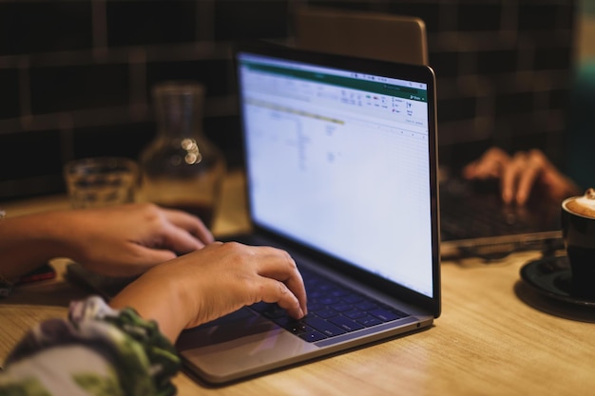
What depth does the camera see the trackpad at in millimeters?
about 1060 millimeters
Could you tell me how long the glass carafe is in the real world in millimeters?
about 163 millimeters
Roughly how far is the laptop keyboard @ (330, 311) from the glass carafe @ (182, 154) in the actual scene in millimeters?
about 366 millimeters
